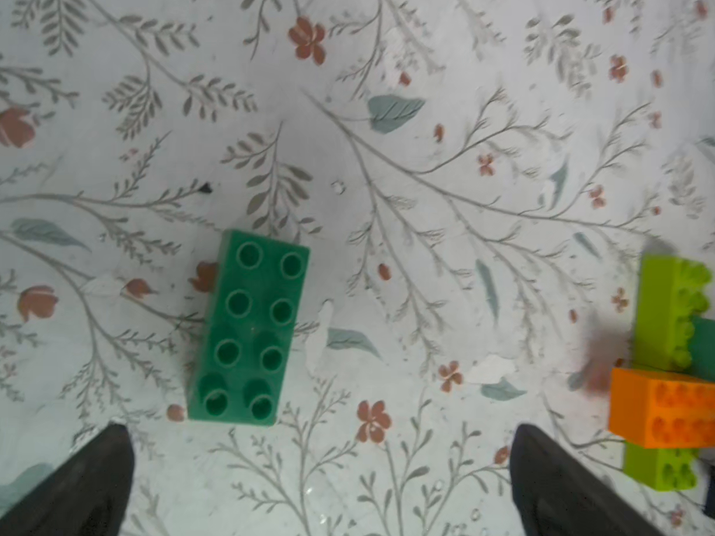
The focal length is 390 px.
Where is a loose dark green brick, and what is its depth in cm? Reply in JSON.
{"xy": [250, 328], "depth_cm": 13.6}
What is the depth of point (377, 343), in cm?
17.6
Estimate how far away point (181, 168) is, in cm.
14.9
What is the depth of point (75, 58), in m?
0.138
